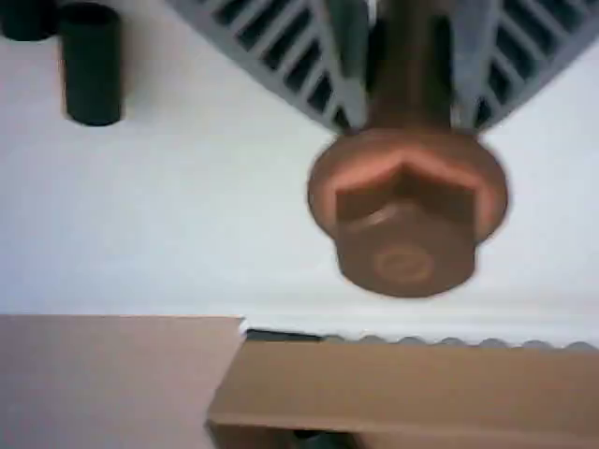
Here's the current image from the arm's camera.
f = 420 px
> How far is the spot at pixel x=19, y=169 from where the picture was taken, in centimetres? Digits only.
23.4
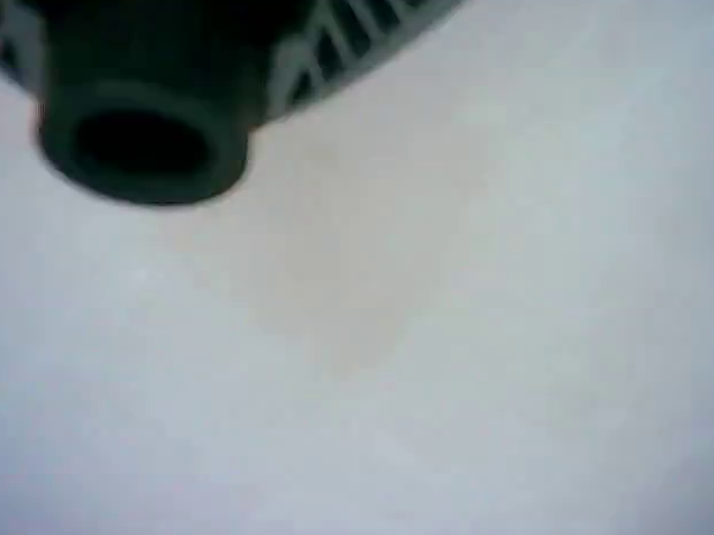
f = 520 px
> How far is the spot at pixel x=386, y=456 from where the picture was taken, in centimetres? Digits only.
22.5
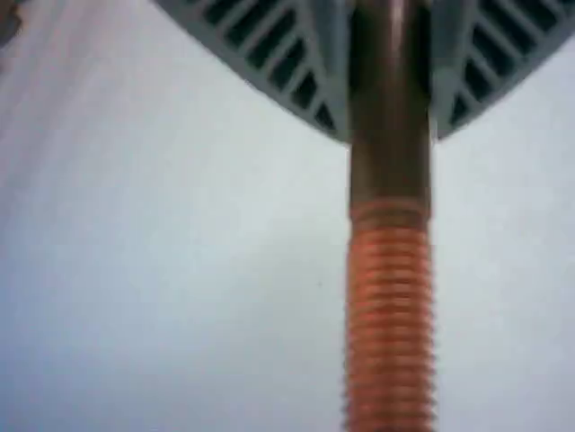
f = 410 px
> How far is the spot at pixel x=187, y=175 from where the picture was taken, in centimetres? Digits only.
15.6
